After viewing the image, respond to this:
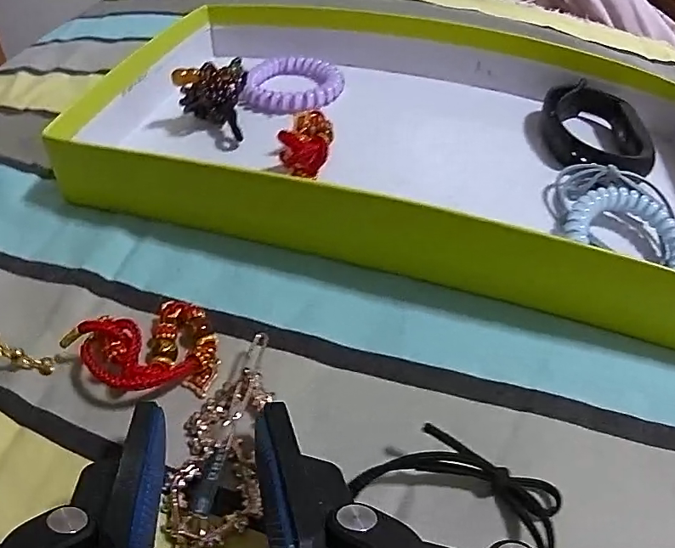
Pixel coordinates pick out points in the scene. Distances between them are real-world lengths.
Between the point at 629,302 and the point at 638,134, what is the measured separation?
0.107 m

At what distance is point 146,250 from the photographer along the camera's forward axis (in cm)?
17.7

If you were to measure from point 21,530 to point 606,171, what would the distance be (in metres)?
0.222

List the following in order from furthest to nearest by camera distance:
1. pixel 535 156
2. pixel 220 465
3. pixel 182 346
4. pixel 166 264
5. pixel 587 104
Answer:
pixel 587 104
pixel 535 156
pixel 166 264
pixel 182 346
pixel 220 465

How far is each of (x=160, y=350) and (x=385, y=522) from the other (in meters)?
0.089

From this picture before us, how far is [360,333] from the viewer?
15.6 centimetres

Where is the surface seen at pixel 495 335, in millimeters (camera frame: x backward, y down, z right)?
(-156, 18, 49)

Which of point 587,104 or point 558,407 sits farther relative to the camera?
point 587,104

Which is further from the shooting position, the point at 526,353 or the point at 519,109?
the point at 519,109

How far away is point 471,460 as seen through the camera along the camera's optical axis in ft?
0.413

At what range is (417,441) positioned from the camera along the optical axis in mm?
133

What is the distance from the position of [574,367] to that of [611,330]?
0.073 ft

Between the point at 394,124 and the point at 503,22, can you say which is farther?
the point at 503,22

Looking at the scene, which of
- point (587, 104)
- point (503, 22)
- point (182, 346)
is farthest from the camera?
point (503, 22)

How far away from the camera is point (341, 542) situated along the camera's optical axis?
7.5cm

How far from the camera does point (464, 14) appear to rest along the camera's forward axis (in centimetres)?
34.0

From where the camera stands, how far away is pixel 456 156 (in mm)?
216

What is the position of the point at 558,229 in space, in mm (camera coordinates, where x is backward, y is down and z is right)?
(-186, -17, 85)

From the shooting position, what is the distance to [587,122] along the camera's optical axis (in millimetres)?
243

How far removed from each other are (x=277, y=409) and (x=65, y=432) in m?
0.067

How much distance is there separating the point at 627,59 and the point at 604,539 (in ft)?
1.070

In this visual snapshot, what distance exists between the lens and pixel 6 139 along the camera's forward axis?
23.0 cm

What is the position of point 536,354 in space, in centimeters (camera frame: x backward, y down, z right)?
(-15.2, 2.4, 6.2)
